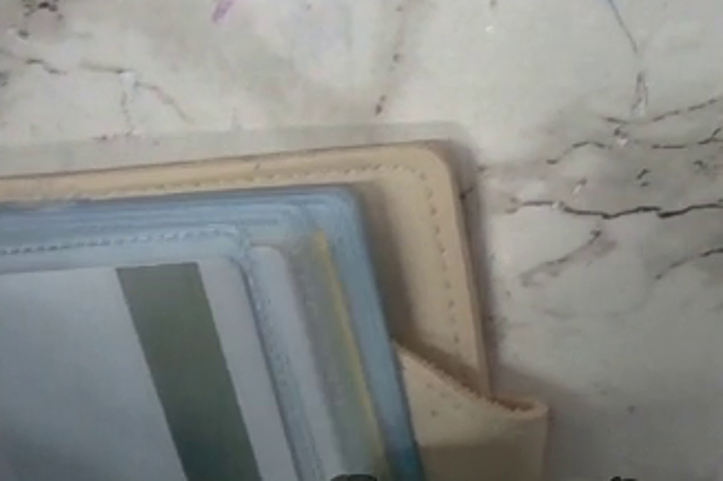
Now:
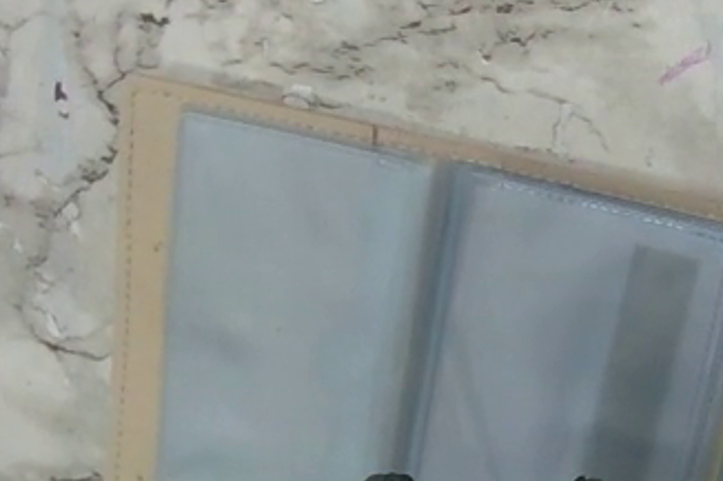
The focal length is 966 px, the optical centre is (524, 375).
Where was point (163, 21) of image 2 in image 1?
out of view
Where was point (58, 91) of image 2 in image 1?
out of view
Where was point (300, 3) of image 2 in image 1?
out of view
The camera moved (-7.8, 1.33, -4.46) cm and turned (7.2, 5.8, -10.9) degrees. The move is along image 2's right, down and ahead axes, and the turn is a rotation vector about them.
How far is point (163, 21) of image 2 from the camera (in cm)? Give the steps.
Same point in image 1: out of view, so can't triangulate
Depth ≈ 21.1 cm
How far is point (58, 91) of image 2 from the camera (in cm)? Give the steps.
Same point in image 1: out of view, so can't triangulate
Depth ≈ 22.2 cm
